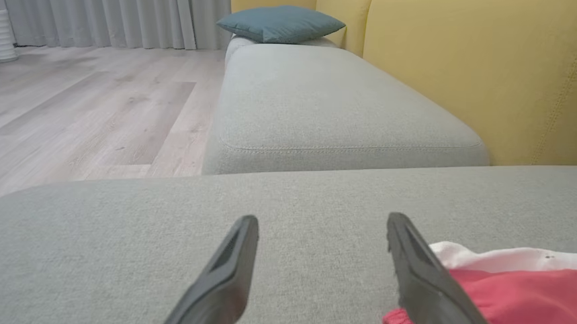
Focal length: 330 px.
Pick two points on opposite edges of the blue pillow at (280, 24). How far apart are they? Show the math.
Actual size ≈ 64.6 cm
Opposite edges: (217, 24), (344, 24)
Size in pixels = 344 - 217 = 127 px
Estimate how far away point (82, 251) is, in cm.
26.2
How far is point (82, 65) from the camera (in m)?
2.42
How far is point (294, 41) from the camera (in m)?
1.53
